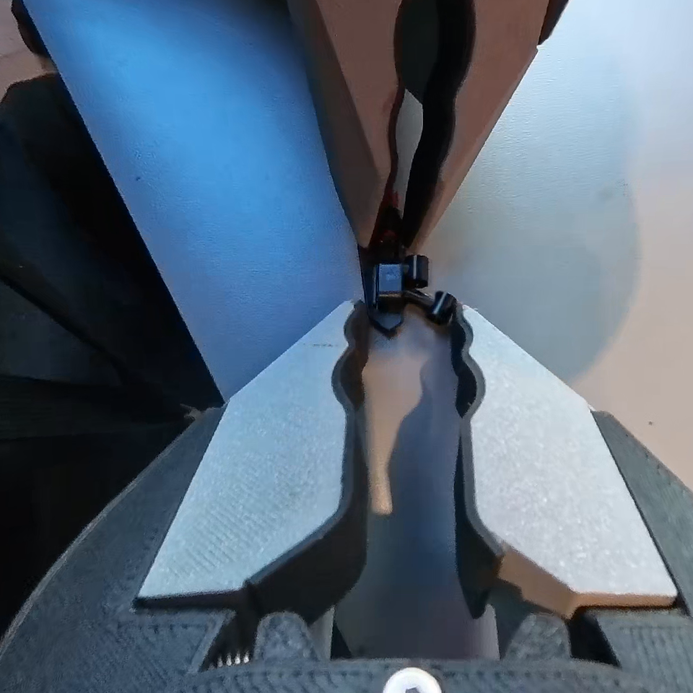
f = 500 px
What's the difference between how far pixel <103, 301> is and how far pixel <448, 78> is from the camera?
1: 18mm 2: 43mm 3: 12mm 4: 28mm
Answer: 4: 28mm
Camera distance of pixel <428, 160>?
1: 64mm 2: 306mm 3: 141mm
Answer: 3: 141mm
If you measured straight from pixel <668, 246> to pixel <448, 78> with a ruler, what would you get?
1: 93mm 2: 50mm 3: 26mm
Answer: 1: 93mm
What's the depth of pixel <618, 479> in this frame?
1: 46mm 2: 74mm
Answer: 2: 74mm
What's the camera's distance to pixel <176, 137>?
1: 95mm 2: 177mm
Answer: 2: 177mm
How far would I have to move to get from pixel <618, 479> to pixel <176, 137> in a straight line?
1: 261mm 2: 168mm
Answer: 2: 168mm
